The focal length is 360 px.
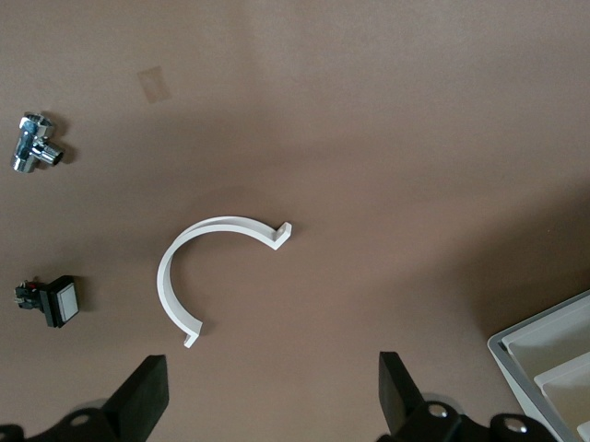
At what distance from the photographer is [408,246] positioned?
0.414 metres

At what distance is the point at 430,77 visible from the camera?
0.343 m

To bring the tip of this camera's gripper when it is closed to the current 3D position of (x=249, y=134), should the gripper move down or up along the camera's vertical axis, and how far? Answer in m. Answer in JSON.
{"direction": "up", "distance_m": 0.153}

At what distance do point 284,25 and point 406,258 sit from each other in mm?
279

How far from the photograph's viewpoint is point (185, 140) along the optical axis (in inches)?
14.05

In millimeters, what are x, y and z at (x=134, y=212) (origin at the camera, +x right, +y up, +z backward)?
(-177, 14, -384)

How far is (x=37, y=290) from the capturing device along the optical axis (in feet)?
1.332

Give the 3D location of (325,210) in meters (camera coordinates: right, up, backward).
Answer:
(0.031, 0.016, -0.393)

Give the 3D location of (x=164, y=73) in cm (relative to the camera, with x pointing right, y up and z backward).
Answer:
(-12.5, 14.2, -33.2)

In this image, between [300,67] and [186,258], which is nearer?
[300,67]

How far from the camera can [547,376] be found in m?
0.392

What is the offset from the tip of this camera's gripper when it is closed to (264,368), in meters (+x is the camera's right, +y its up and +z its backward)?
(-0.035, -0.131, -0.314)

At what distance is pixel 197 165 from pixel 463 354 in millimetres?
422

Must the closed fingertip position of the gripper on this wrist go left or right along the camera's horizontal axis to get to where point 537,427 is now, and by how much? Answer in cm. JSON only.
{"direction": "right", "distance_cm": 7.3}

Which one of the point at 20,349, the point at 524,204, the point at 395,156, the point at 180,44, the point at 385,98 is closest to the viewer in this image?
the point at 180,44

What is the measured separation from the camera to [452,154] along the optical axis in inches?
14.71

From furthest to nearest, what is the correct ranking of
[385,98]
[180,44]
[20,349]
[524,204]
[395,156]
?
[20,349] > [524,204] > [395,156] > [385,98] > [180,44]

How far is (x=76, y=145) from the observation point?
0.354 metres

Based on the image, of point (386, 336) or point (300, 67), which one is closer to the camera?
point (300, 67)

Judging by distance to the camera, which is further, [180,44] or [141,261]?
[141,261]

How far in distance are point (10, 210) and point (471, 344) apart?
576 mm

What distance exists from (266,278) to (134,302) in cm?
16.4

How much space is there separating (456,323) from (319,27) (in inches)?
15.20

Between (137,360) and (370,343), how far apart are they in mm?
305

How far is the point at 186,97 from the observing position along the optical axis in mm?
341

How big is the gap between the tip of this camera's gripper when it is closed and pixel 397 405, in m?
0.063

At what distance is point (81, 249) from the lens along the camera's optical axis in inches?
15.70
